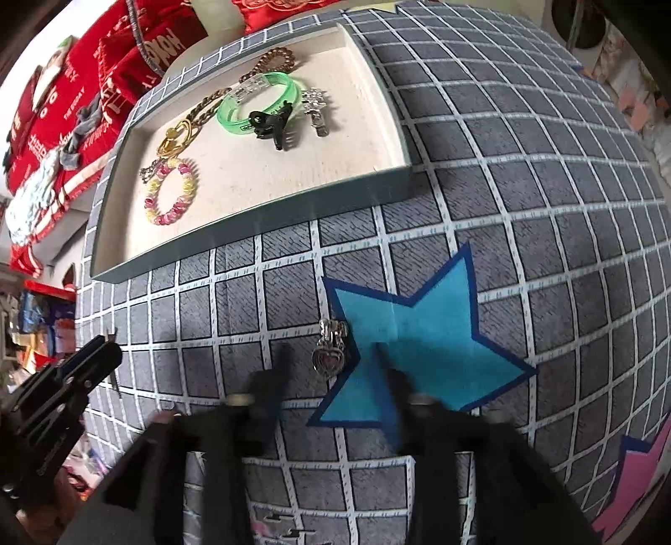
the blue star located at <422, 334> camera depth: 13.2 cm
estimated depth of the silver heart charm located at <330, 349>: 14.3 cm
point-to-point distance point <215, 386>–the blue star located at <422, 334>: 14.0 cm
z offset point <198, 370> from point <285, 447>: 2.4 cm
point <215, 386> z distance from camera: 15.9 cm
distance from camera to point <542, 339>: 11.1 cm
closest to lens, point <490, 268> or point <119, 194>: Point <490, 268>
